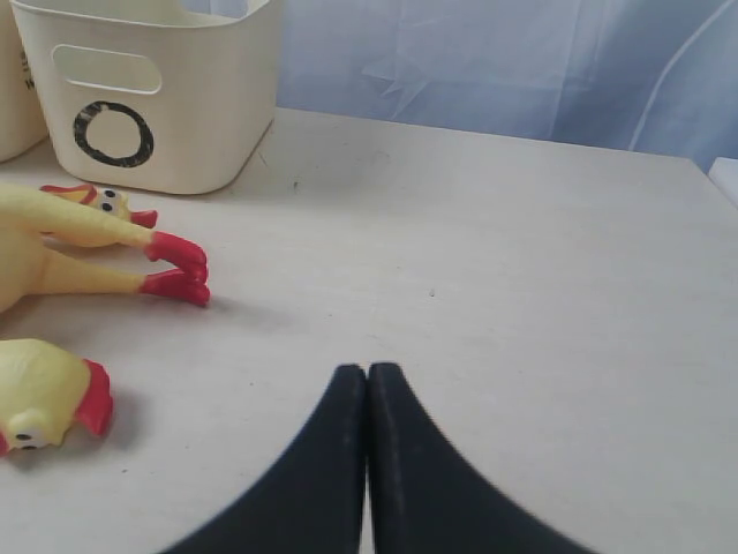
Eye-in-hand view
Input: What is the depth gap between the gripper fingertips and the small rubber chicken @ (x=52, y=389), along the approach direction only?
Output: 13.7 centimeters
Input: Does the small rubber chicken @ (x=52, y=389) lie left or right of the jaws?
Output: Left
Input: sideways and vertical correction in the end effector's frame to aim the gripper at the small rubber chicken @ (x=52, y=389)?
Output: Left 15.0 centimeters and down 8.7 centimeters
